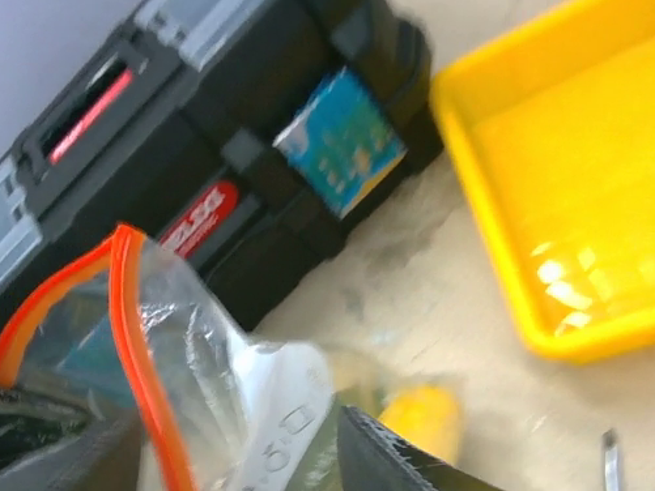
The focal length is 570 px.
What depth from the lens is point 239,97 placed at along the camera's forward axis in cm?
36.3

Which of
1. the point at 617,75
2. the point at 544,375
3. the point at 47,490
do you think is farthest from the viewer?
the point at 617,75

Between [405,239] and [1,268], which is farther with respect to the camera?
[405,239]

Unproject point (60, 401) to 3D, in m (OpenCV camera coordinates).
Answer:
(-0.111, 0.065, 0.220)

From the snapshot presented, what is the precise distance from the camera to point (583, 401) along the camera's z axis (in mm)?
355

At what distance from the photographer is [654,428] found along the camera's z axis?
33.2 cm

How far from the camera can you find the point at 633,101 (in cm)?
43.8

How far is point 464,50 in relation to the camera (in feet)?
1.809

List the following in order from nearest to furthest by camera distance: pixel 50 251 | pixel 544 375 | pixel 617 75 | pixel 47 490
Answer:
pixel 47 490 < pixel 50 251 < pixel 544 375 < pixel 617 75

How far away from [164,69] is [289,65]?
84 mm

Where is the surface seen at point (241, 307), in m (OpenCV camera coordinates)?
(-0.072, 0.051, 0.464)

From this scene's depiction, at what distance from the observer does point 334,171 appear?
1.320 ft

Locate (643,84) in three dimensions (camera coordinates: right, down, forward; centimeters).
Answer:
(22.0, -11.3, 44.0)

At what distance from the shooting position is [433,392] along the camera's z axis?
34.1cm

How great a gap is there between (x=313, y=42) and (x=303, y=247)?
0.161 m

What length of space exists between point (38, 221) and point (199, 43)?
0.523 ft

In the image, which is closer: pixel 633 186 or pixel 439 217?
pixel 633 186

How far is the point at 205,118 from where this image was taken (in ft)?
1.169

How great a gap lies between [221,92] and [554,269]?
0.815ft

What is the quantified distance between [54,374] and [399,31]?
1.029ft

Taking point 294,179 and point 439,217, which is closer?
point 294,179

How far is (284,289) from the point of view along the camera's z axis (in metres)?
0.491

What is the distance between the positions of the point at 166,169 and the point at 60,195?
0.075 m
